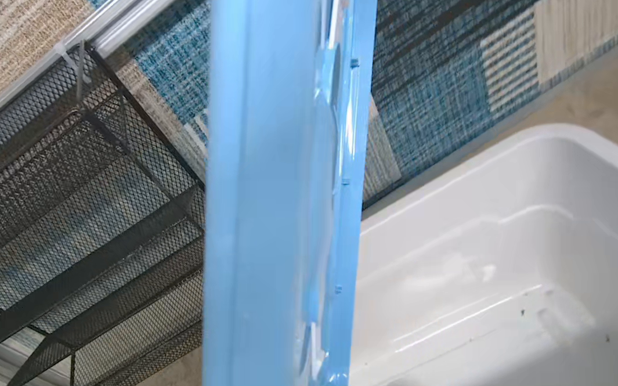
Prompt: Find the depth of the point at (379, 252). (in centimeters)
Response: 36.9

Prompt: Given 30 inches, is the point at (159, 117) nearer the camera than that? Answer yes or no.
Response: yes

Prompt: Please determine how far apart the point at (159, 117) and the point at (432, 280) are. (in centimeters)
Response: 34.0

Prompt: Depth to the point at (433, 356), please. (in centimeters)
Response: 42.4

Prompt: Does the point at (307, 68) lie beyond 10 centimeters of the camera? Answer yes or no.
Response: no

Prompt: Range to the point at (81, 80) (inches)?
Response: 13.5

